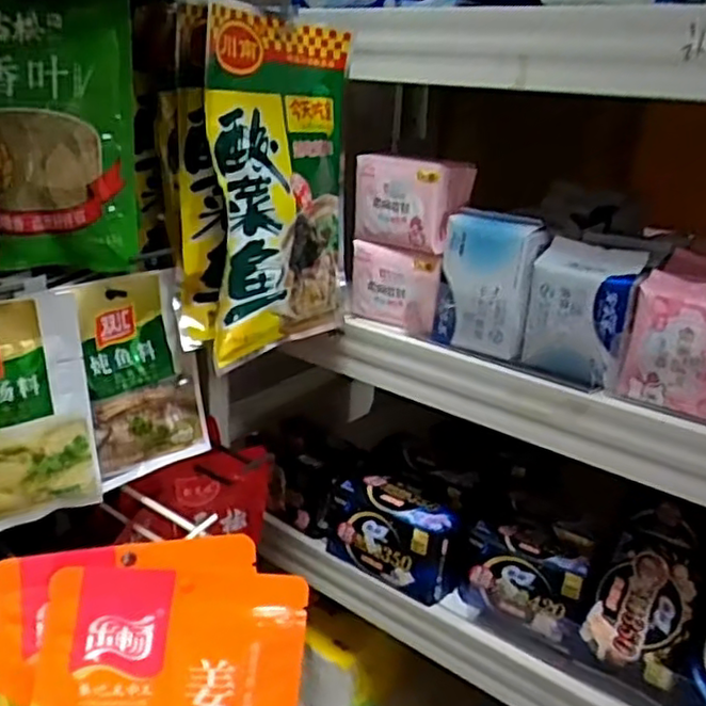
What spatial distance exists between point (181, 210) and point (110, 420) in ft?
0.574

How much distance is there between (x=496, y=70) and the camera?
56.7cm

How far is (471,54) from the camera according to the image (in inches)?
22.68

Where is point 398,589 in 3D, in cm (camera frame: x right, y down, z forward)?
(5.1, 26.4, 80.4)

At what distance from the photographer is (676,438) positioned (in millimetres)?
562

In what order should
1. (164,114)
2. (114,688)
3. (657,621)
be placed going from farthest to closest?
(657,621) → (164,114) → (114,688)

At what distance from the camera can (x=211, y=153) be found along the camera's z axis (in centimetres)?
53.0

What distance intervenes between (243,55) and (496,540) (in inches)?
20.62

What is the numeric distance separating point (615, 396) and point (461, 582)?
298mm

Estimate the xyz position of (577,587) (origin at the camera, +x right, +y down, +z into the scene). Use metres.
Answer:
(0.222, 0.231, 0.713)

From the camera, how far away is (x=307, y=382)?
3.797ft

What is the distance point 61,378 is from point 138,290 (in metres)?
0.093

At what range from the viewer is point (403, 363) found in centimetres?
72.1

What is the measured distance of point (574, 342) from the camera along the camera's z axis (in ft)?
2.015

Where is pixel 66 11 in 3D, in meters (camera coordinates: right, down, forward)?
(-0.196, -0.234, 0.489)

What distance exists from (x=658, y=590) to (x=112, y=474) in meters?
0.514

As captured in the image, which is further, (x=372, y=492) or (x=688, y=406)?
(x=372, y=492)

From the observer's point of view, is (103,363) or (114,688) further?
(103,363)

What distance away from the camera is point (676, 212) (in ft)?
2.629

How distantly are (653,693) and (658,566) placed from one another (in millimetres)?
113

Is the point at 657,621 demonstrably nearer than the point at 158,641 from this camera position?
No

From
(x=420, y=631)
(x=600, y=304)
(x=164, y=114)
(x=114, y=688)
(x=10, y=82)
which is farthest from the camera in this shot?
(x=420, y=631)

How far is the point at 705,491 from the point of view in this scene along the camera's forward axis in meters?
0.557
